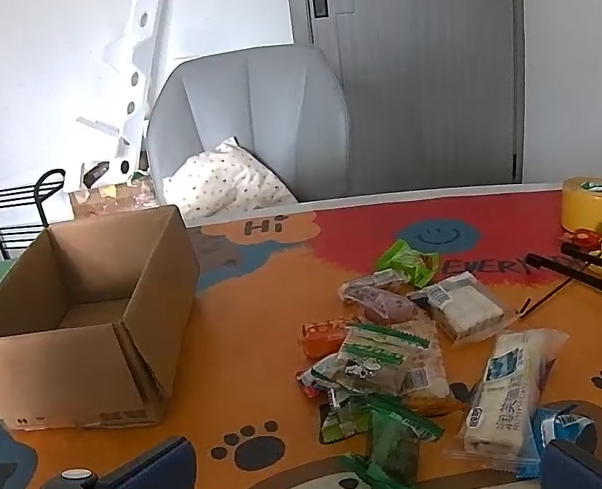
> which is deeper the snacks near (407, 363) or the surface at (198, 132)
That's the surface at (198, 132).
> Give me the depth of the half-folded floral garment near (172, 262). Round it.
This photo doesn't show any half-folded floral garment.
